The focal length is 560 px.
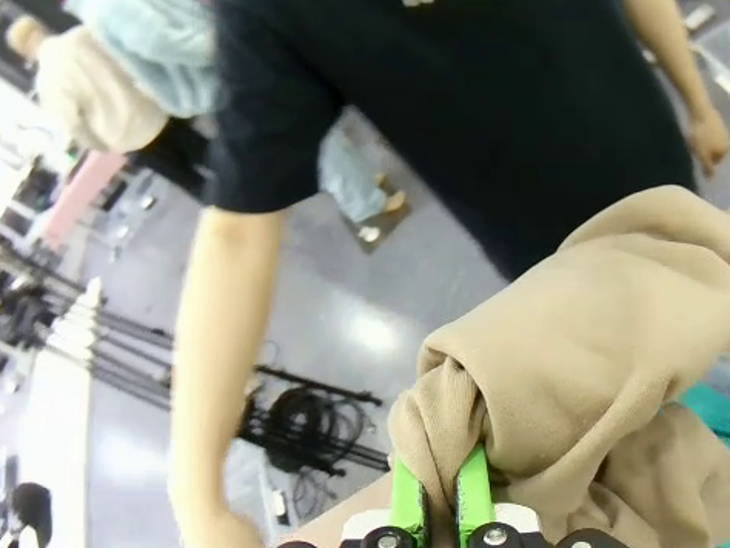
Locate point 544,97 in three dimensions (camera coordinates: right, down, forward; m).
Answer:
(0.176, -0.177, 0.521)

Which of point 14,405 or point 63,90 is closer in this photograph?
point 63,90

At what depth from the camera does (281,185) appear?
1.731ft

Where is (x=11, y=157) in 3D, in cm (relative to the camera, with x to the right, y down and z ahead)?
(-376.6, -124.3, 505.3)

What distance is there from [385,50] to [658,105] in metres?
0.353

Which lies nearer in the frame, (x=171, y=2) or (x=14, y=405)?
(x=171, y=2)

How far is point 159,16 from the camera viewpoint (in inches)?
53.48

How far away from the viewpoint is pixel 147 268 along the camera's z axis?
12.361 feet

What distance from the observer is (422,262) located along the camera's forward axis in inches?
84.76

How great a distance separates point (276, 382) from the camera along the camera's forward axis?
2453 mm

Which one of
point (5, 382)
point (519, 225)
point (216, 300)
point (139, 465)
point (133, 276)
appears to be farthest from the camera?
point (5, 382)

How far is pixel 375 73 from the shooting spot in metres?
0.490

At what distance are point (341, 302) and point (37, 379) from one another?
138.3 centimetres

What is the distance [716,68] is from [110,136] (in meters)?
2.421

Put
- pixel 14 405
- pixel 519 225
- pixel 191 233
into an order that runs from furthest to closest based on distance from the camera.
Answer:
pixel 14 405, pixel 191 233, pixel 519 225

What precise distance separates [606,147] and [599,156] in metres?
0.013

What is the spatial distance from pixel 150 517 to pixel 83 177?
7.460 ft

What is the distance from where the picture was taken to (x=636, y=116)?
573 mm

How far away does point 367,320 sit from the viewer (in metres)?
2.218

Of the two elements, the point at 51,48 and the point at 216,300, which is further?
the point at 51,48

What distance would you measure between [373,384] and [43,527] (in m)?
1.297

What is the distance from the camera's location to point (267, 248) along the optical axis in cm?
53.8

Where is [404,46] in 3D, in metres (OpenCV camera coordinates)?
(0.032, -0.202, 0.471)
